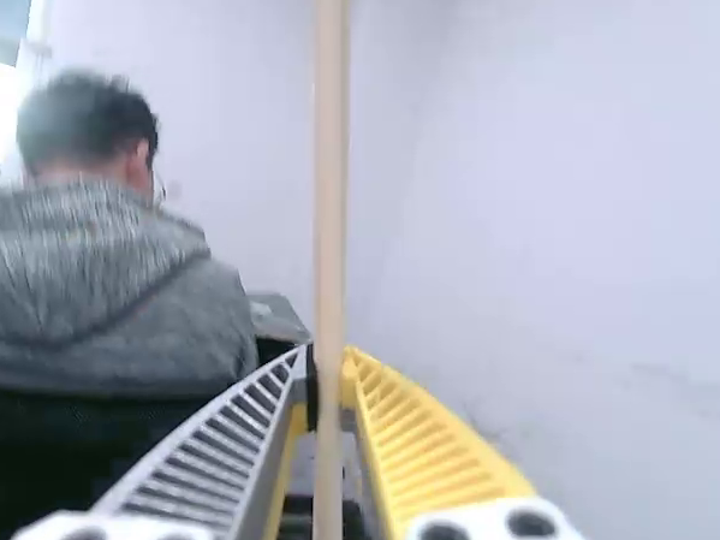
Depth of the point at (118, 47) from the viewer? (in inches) Approximately 63.9 inches.
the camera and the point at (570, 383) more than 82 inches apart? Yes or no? No.
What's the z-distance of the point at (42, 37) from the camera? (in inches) Approximately 61.7 inches.
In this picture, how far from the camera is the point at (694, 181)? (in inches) Approximately 33.5 inches.
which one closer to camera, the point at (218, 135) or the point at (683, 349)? The point at (683, 349).
